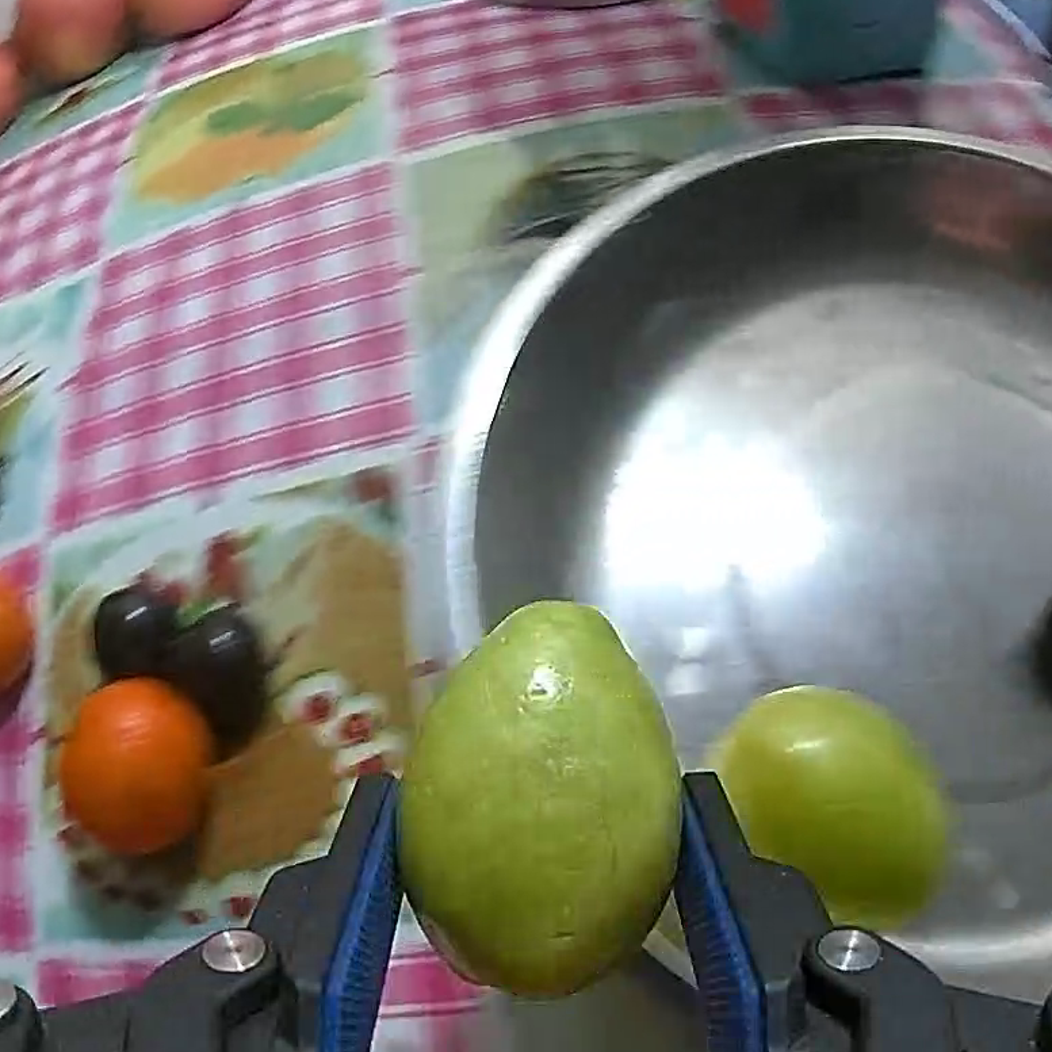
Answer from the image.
Operator: If a card slides sideways across the lens and the orange near (x=138, y=749) is still visible after the green fruit near (x=544, y=791) is hidden, which side did the card come from, right or left?
(A) left
(B) right
Robot: B
Operator: Interpolating halfway from the green fruit near (x=544, y=791) toward the orange near (x=138, y=749), is the new point to the right or left of where you started?
(A) left
(B) right
Robot: A
Operator: If this photo were converted to a disparity image with closer points shown lighter, which would be darker, the orange near (x=138, y=749) or the green fruit near (x=544, y=791)?
(A) the orange
(B) the green fruit
Robot: A
